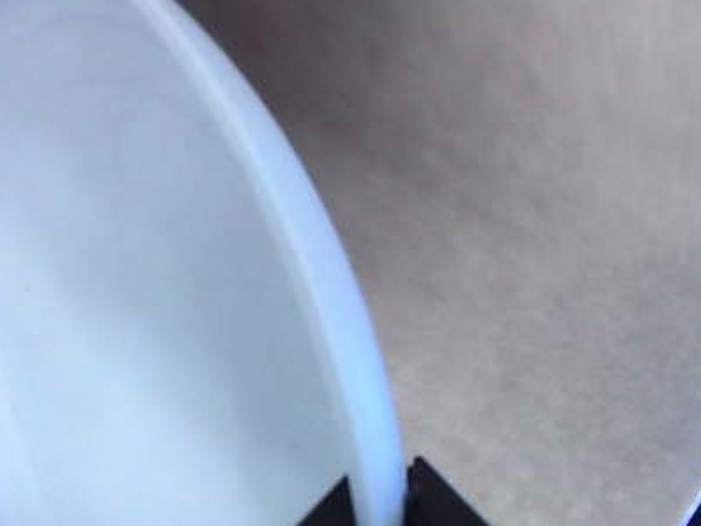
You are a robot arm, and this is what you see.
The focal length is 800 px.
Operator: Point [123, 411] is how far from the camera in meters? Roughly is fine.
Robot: 0.20
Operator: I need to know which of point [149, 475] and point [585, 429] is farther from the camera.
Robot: point [585, 429]
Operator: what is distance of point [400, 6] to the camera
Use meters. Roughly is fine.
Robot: 0.32
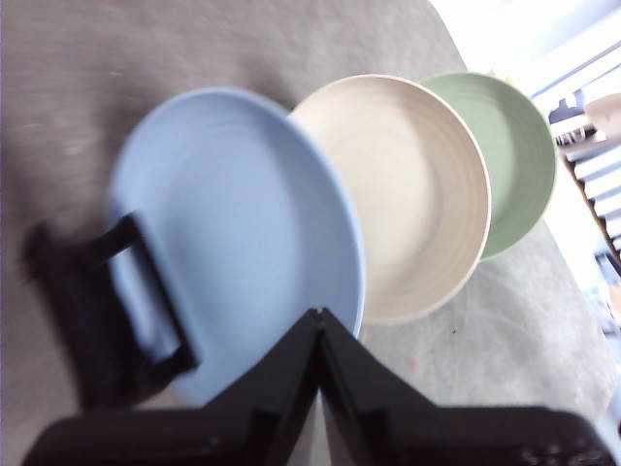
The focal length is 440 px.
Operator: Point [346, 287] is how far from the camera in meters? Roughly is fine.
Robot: 0.23
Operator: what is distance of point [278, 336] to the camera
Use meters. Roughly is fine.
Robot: 0.27
